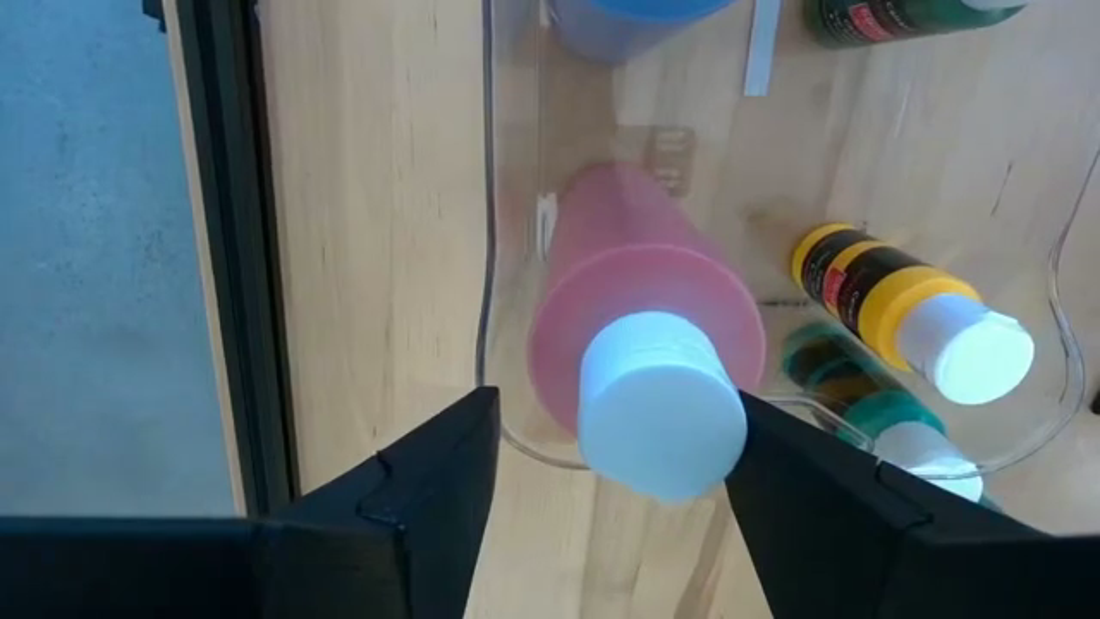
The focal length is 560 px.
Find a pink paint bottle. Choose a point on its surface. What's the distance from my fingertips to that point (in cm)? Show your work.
Where the fingertips would meet: pixel (606, 412), depth ≈ 11.0 cm
Pink paint bottle: pixel (640, 351), depth ≈ 8.8 cm
Forward = object depth − fingertip depth = 8.8 − 11.0 = -2.2 cm
Right of the fingertips ≈ 0.3 cm
Down from the fingertips ≈ -1.3 cm
Distance = √(forward² + right² + down²) = √((-2.2)² + 0.3² + (-1.3)²) = 2.6 cm
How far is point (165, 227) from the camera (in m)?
1.073
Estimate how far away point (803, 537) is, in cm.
7.5
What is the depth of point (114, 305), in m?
1.134
